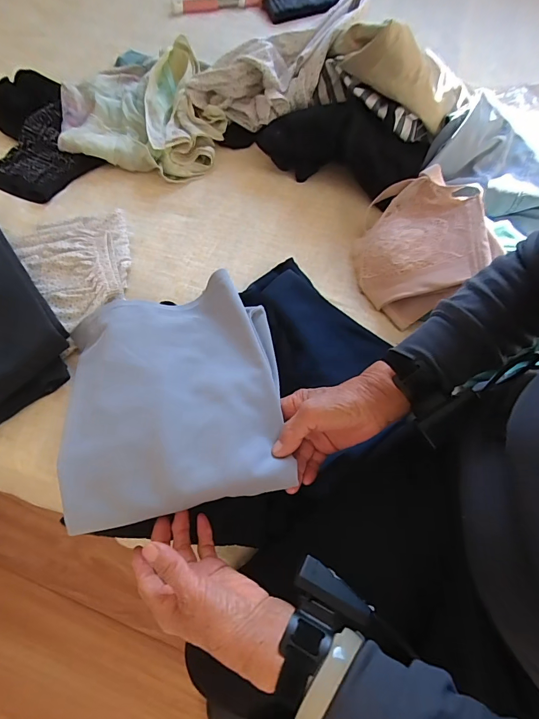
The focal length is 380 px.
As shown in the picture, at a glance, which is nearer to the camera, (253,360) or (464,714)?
(464,714)

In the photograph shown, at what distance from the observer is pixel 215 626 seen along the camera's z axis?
0.971ft

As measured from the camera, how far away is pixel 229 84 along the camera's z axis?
70.1cm

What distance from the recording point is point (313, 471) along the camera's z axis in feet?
1.40

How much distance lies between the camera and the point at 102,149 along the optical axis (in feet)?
2.18

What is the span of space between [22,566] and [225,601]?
2.420 feet

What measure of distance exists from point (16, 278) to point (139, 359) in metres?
0.20

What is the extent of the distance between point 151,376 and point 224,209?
376mm

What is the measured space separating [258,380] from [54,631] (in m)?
0.77

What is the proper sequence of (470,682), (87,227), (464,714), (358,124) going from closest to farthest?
1. (464,714)
2. (470,682)
3. (87,227)
4. (358,124)

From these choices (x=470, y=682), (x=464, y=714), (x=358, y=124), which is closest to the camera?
(x=464, y=714)

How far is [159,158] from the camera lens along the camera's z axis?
67.8 cm

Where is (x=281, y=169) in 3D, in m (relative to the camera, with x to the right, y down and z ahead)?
(0.019, -0.350, 0.720)

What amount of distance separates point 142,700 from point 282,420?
2.442ft

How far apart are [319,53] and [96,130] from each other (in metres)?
0.41

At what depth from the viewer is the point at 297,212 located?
0.69 metres

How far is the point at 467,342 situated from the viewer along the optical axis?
1.252 feet

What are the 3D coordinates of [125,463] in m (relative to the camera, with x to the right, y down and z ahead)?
(-0.153, 0.111, 0.383)

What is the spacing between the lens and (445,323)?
391mm

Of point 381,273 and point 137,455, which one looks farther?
point 381,273

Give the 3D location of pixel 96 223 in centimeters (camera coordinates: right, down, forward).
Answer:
(-28.0, -21.7, 59.9)

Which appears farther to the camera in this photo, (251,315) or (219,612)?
(251,315)

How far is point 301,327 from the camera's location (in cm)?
55.6
